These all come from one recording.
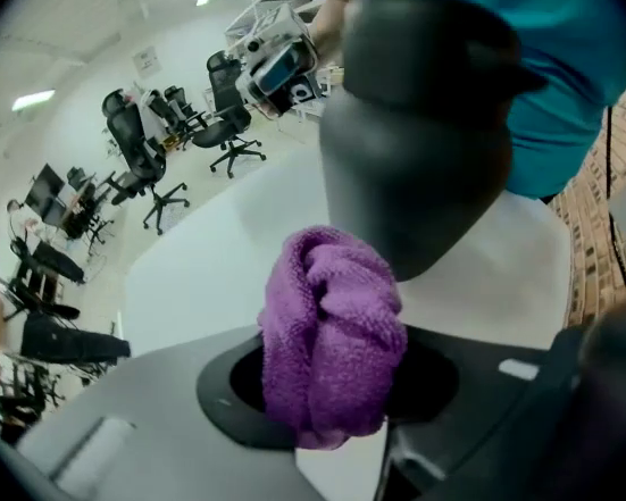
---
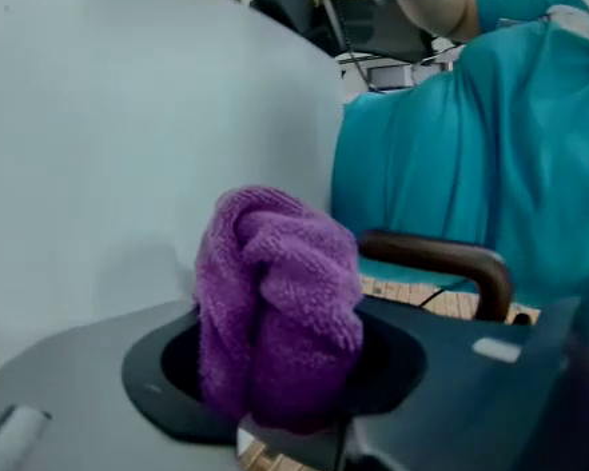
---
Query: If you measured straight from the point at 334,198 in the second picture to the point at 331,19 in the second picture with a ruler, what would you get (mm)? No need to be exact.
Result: 627
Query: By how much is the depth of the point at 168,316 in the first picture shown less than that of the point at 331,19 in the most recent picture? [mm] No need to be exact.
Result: 230
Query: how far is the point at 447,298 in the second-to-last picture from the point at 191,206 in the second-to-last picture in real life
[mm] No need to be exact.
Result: 2066
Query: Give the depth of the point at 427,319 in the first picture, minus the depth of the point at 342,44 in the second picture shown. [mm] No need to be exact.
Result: -405
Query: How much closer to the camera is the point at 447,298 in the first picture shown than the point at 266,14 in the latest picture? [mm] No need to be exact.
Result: 306
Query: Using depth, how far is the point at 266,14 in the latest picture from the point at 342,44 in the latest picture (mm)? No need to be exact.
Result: 326
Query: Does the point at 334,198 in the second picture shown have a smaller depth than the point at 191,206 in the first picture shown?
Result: yes
